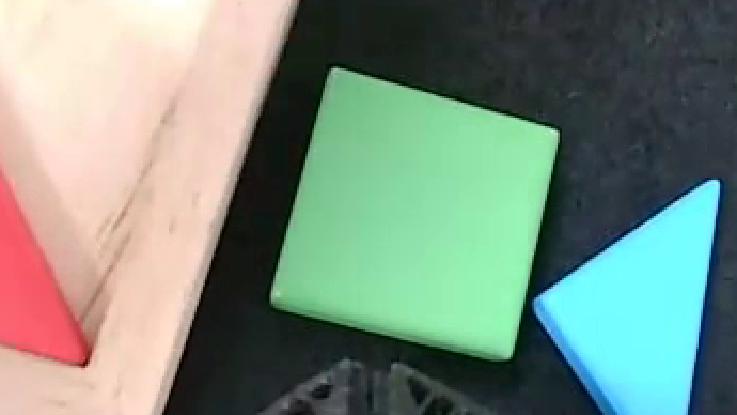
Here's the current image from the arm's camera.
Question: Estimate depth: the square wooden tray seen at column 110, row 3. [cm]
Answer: 14.9 centimetres

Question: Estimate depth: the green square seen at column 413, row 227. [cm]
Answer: 14.4 centimetres

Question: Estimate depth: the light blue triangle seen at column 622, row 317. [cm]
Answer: 14.9 centimetres

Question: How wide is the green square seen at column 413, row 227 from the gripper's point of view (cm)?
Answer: 3.6 centimetres

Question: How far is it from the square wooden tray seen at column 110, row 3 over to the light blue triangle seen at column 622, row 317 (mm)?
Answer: 92 millimetres

